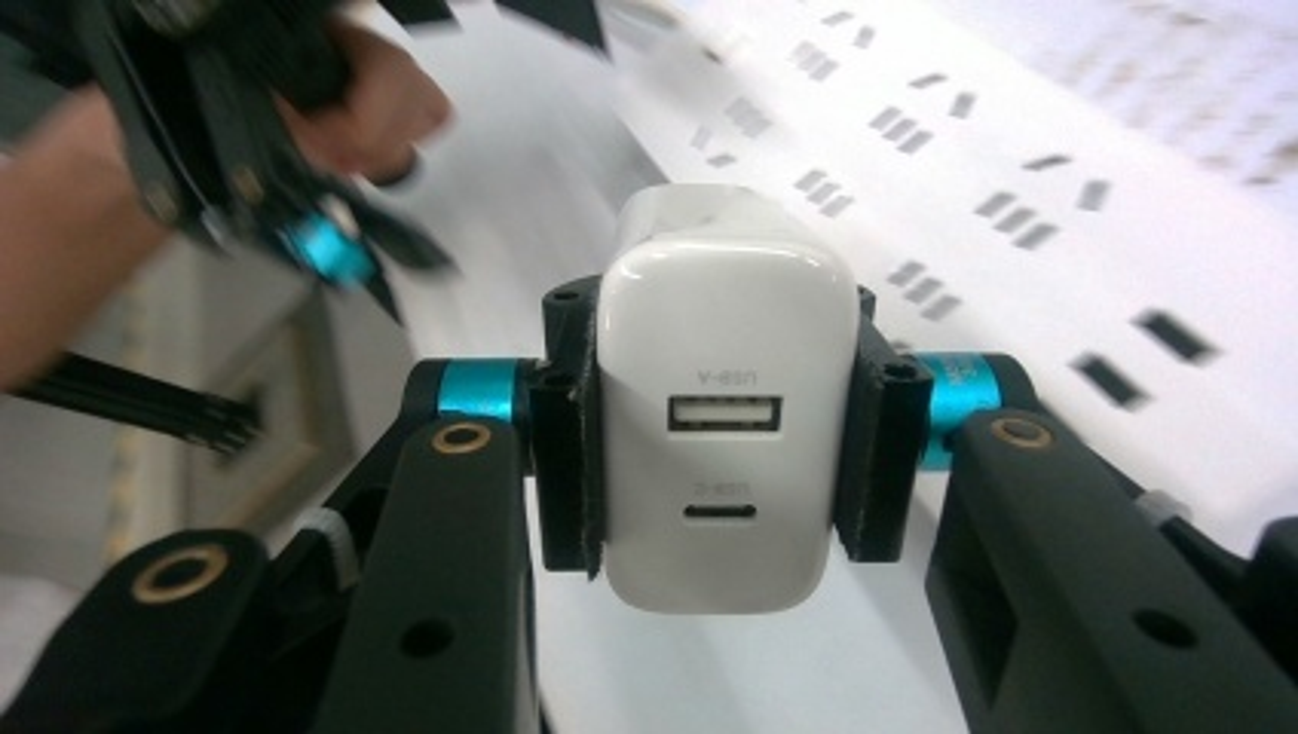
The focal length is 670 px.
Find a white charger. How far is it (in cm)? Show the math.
Pixel: (727, 316)
Opposite edges: (604, 399), (846, 399)
Span in pixels = 846 - 604 = 242 px
True span: about 3.3 cm
Distance = focal length * true span / span in pixels = 670 * 3.3 / 242 = 9.1 cm
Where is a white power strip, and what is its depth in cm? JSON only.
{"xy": [1042, 240], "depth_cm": 14.6}
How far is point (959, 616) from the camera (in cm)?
7.5
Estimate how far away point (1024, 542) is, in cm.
6.0
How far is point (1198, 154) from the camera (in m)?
0.163
